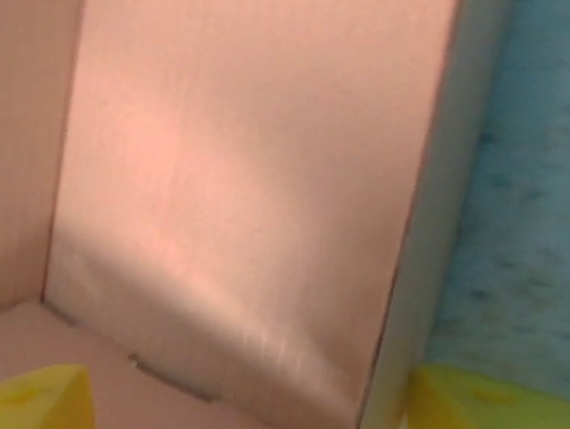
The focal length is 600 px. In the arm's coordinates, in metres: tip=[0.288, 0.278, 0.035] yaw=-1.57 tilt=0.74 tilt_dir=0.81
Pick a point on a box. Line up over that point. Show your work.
Box: at (121, 81)
Where the gripper would land: (315, 359)
Offset right in the image ≈ -0.048 m
Offset up in the image ≈ 0.057 m
Image right, in the arm's axes = (cos(yaw), sin(yaw)) = (cos(-1.57), sin(-1.57)) = (0.001, -1.000)
Image up, in the arm's axes = (-sin(yaw), cos(yaw)) = (1.000, 0.001)
Move = offset right · image right + offset up · image up = -0.048 · (0.001, -1.000) + 0.057 · (1.000, 0.001) = (0.057, 0.048) m
Target = tip + move = (0.288, 0.278) + (0.057, 0.048) = (0.345, 0.326) m
Length of the move = √(0.057² + 0.048²) = 0.075 m
Lined up to begin with (within 0.02 m)? 0.075 ≥ 0.02, so no
